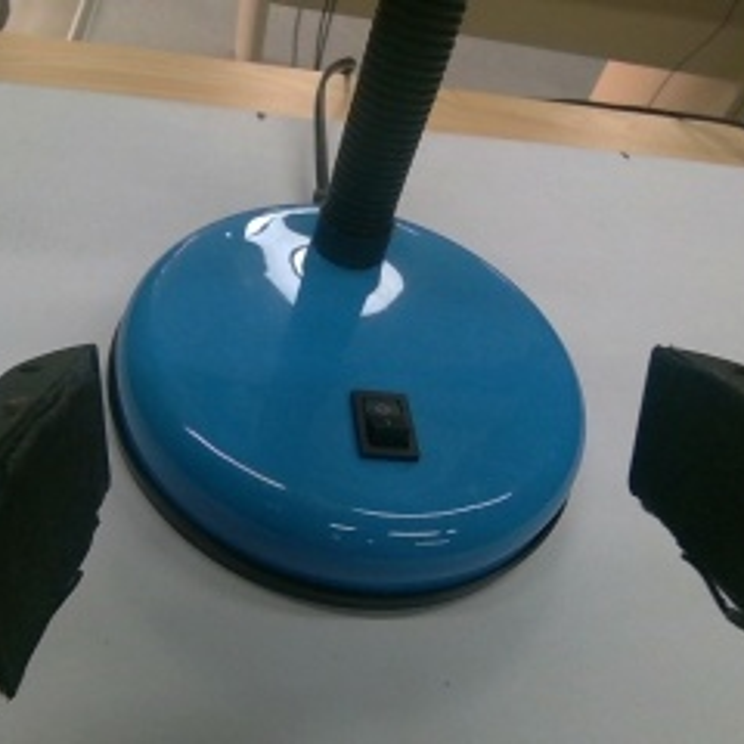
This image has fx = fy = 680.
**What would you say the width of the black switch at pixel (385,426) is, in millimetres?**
14

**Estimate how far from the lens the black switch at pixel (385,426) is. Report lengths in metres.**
0.170

